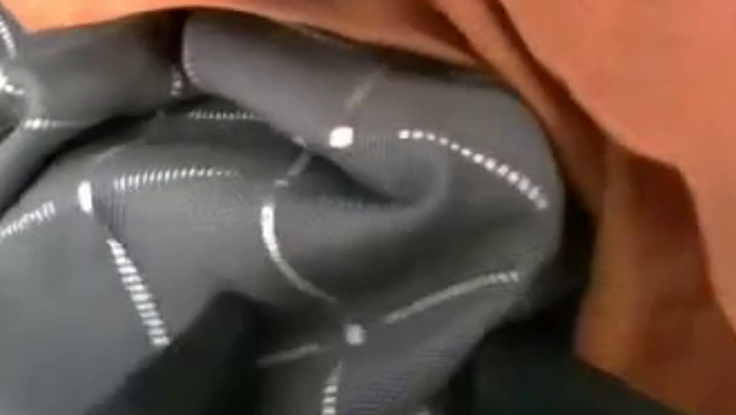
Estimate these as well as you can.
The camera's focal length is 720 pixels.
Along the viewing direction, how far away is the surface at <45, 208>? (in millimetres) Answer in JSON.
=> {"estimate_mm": 103}
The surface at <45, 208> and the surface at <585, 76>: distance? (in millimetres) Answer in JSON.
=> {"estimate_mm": 79}
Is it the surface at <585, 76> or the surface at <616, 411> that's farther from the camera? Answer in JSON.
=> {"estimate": "surface at <585, 76>"}
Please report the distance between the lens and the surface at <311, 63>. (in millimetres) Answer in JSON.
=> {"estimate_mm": 101}
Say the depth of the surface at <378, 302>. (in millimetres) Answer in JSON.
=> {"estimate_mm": 94}
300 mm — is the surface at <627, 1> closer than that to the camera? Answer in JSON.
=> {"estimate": true}
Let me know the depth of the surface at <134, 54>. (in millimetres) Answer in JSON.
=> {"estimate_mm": 107}
